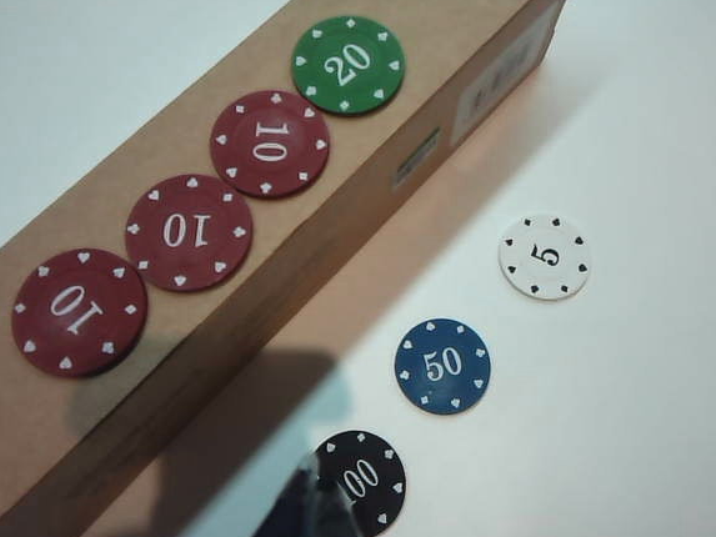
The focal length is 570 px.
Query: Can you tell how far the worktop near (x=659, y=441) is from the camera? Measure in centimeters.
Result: 22.0 cm
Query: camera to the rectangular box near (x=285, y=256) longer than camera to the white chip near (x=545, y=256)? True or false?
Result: false
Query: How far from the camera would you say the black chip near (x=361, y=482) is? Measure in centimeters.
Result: 21.6 cm
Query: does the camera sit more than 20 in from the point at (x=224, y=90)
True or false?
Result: false
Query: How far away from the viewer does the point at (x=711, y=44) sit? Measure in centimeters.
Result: 27.4 cm
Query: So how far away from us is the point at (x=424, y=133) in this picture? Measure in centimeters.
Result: 20.8 cm
